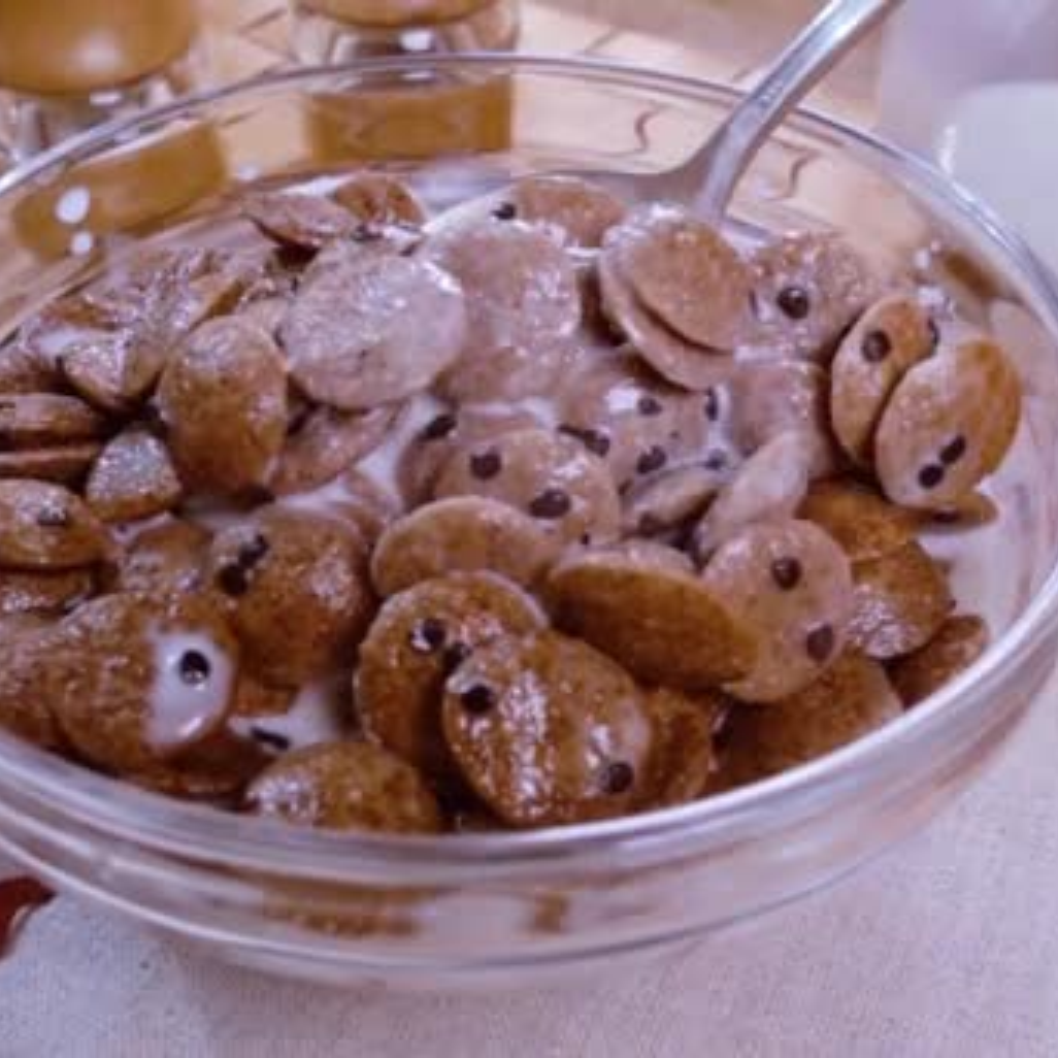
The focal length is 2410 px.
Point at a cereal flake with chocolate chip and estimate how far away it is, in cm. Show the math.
Position in the image: (431, 660)
Edges: (378, 744), (487, 573)
Size in pixels = √((487 - 378)² + (744 - 573)²) = 203 px
Actual size ≈ 2.2 cm
Depth = focal length × actual size / size in pixels = 2410 × 2.2 / 203 = 26.1 cm
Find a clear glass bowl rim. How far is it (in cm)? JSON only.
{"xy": [474, 852], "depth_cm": 23.1}
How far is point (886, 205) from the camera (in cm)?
34.2
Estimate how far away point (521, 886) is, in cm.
23.5
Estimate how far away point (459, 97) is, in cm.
37.0
